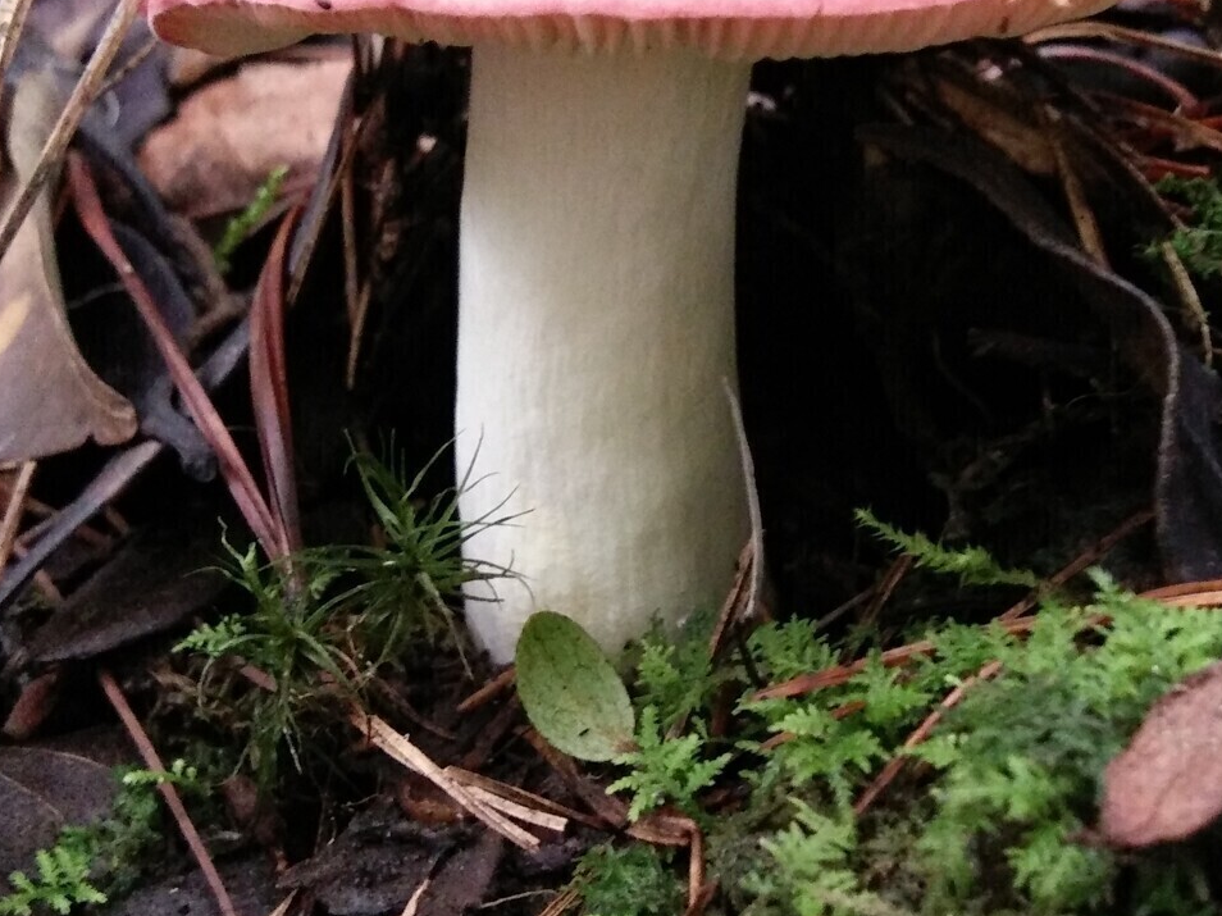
What's the camera's distance to the reddish brown leaf at (1186, 759) (inches)? Round it. Digits only.
5
